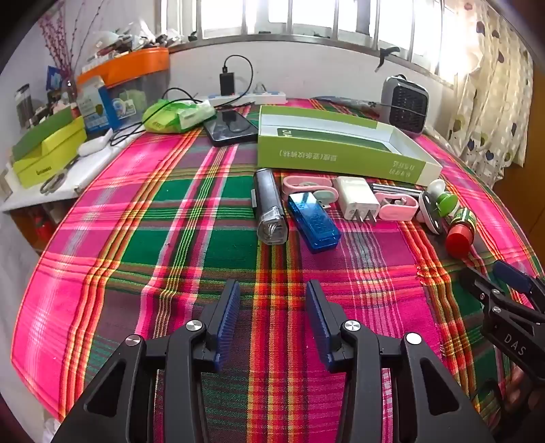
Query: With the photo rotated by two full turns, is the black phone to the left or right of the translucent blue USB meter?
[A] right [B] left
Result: B
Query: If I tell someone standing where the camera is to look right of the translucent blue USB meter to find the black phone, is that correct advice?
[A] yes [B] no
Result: B
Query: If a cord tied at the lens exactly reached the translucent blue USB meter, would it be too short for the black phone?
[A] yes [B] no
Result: A
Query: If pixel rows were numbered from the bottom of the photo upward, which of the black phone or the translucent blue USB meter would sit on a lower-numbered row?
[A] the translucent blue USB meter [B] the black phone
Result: A
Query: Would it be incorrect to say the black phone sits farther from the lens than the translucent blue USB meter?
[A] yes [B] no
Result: B
